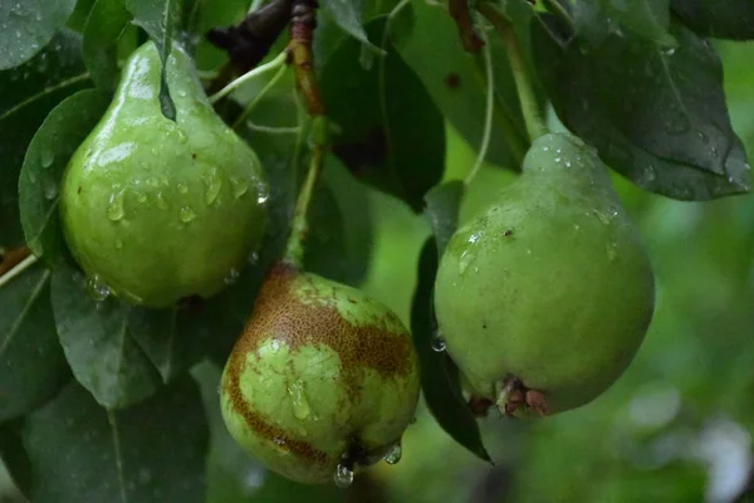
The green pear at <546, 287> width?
approx. 5.7 cm
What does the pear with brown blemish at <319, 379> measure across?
approx. 5.6 cm
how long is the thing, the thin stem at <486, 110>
approx. 4.7 cm
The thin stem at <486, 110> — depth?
approx. 51.9 cm
